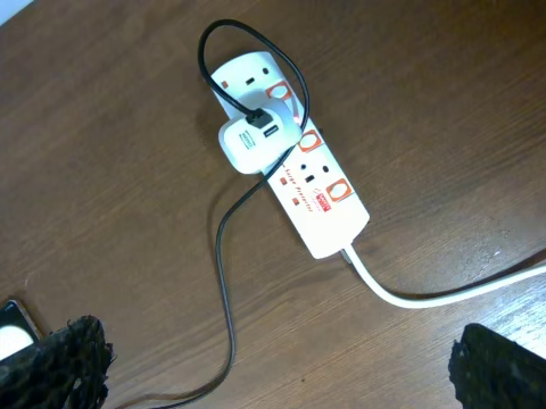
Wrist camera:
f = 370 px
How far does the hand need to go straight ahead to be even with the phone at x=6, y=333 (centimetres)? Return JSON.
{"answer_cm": 23.2}
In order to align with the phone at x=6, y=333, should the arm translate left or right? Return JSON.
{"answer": "left"}
